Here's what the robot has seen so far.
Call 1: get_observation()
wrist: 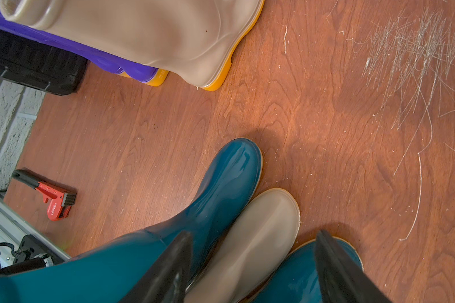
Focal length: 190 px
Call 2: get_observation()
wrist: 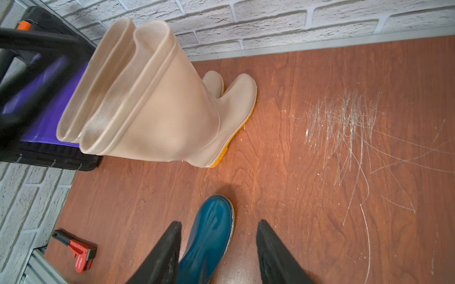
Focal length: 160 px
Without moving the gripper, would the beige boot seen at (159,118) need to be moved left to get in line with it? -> No.
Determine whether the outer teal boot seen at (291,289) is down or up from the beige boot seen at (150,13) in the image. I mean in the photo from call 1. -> down
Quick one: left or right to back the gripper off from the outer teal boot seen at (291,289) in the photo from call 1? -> left
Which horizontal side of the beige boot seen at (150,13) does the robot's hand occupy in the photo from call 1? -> right
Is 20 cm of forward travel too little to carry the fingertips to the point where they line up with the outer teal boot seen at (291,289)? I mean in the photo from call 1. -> No.
